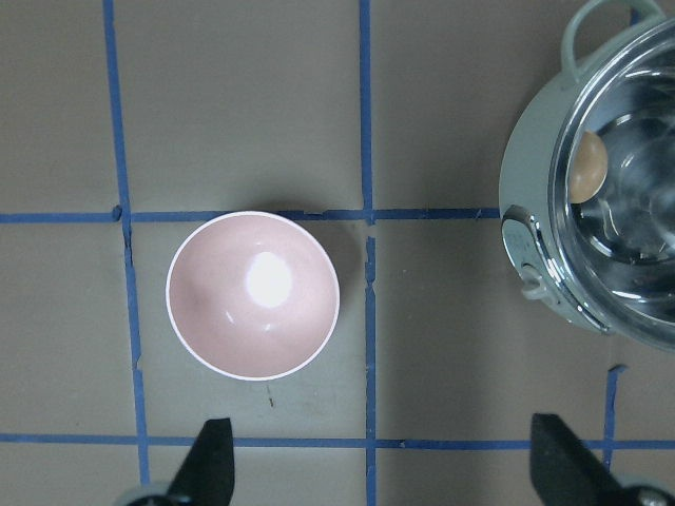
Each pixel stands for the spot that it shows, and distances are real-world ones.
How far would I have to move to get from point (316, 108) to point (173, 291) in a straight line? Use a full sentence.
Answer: A string stretched from point (316, 108) to point (173, 291) would measure 217 mm.
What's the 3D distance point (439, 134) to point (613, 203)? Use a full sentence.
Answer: The distance separating point (439, 134) and point (613, 203) is roughly 166 mm.
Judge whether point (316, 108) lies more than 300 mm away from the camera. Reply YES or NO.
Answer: YES.
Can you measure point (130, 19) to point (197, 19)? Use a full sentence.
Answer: As the crow flies, point (130, 19) to point (197, 19) is 66 mm.
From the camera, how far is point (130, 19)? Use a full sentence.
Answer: Point (130, 19) is at a depth of 466 mm.
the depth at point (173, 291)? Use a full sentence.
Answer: Along the camera's viewing axis, point (173, 291) is 423 mm out.
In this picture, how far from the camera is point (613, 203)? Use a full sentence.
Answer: The camera sees point (613, 203) at a depth of 429 mm.
